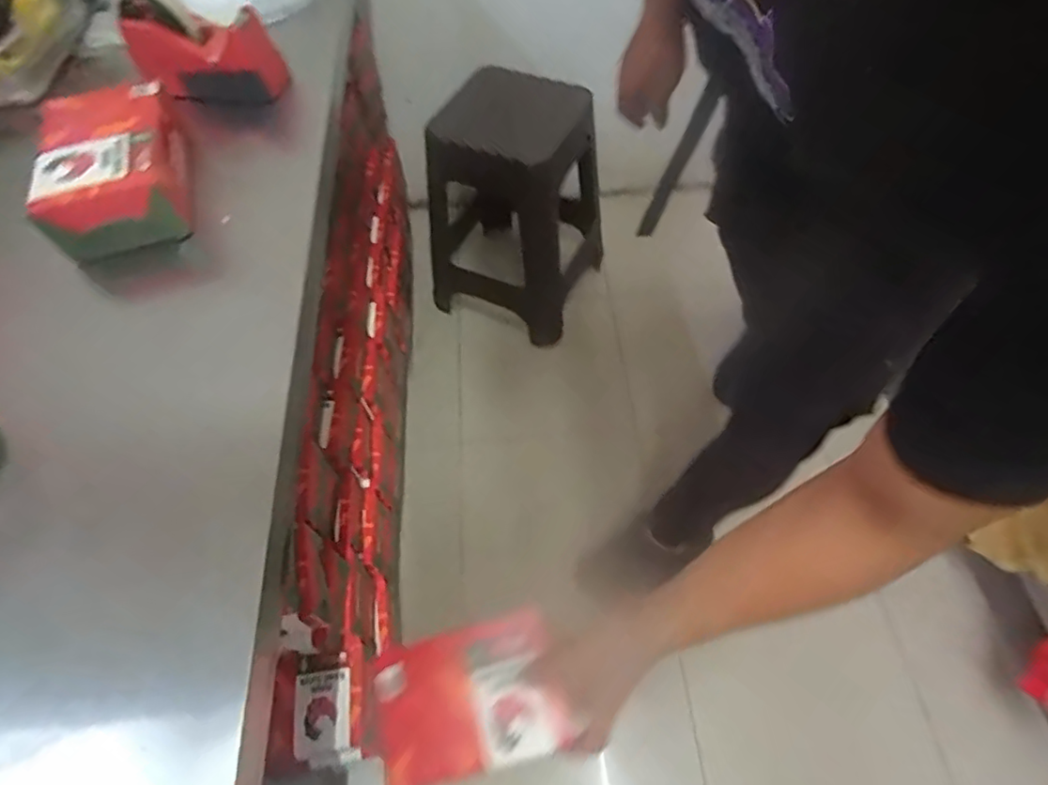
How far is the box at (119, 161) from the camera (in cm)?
55.8
